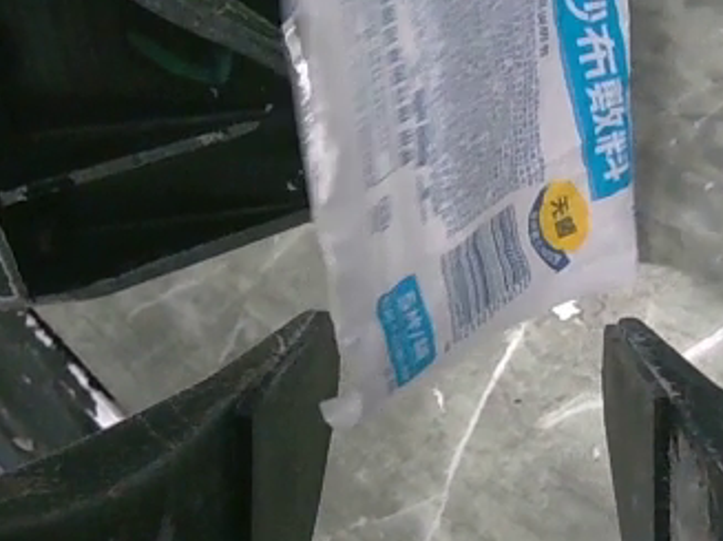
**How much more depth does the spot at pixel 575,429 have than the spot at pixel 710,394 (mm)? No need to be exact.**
113 mm

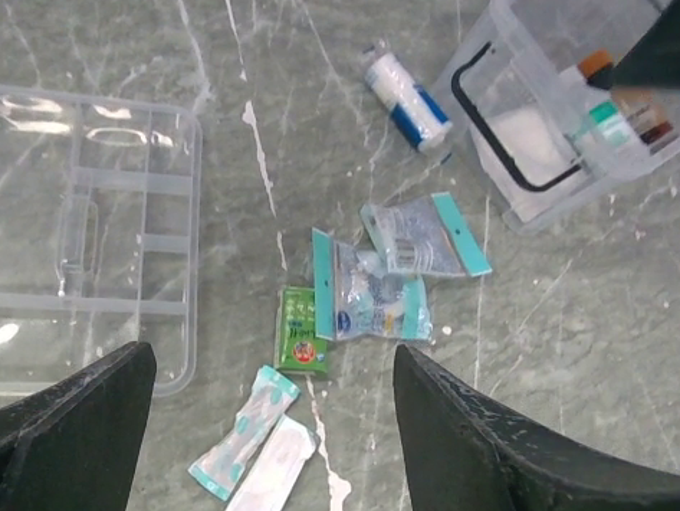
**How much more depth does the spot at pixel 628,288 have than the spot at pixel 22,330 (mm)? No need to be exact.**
173 mm

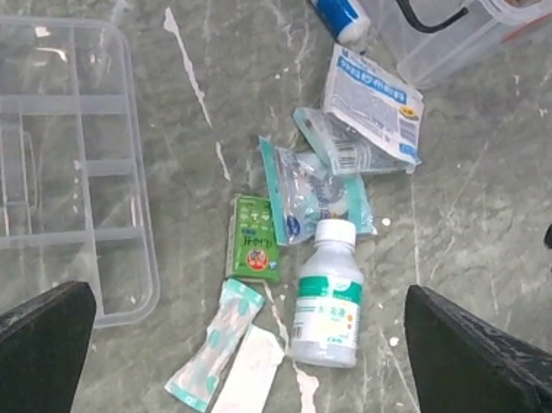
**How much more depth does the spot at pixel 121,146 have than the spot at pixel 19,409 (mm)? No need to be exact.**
291 mm

